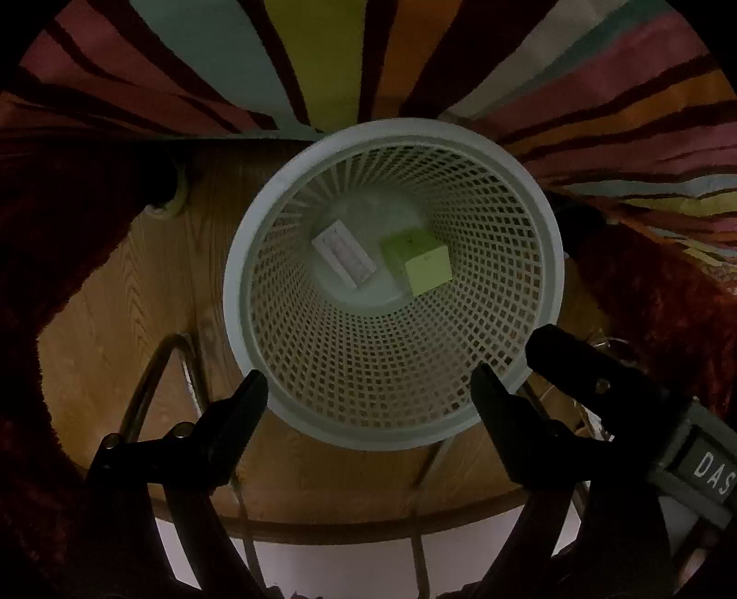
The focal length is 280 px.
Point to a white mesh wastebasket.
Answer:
(244, 277)

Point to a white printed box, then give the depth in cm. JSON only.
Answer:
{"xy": [343, 259], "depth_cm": 37.1}

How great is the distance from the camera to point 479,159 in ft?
0.485

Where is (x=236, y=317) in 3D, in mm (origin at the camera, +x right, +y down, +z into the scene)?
(-76, 10, 151)

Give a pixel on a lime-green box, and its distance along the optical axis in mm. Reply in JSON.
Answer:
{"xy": [422, 263], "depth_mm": 312}

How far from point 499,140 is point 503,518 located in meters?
0.976

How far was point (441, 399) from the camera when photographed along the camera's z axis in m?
0.248

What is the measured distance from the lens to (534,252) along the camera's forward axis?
19.2 centimetres

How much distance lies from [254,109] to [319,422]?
0.217m

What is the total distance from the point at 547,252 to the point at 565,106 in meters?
0.122

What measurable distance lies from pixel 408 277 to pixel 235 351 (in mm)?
209

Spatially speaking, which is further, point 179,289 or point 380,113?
point 179,289

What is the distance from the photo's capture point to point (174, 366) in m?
0.390

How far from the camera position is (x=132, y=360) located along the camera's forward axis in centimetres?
37.9

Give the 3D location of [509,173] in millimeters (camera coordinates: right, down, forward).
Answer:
(88, -79, 149)

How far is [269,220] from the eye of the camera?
14.3 cm

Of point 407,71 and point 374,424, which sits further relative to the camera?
point 374,424

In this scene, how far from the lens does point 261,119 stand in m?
0.137

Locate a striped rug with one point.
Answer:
(323,55)

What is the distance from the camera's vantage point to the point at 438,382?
0.266 metres

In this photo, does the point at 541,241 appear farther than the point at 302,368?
No
